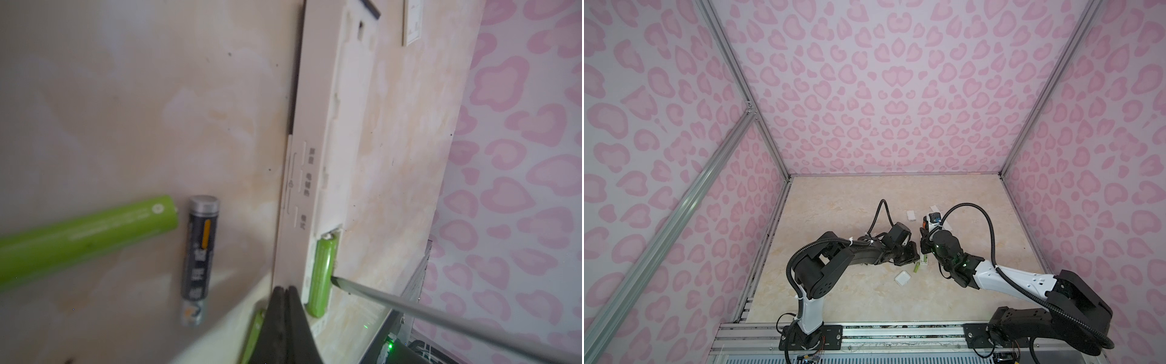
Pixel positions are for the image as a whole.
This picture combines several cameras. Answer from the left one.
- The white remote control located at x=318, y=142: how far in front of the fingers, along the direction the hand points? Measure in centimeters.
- 2.2 cm
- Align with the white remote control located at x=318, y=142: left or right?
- Right
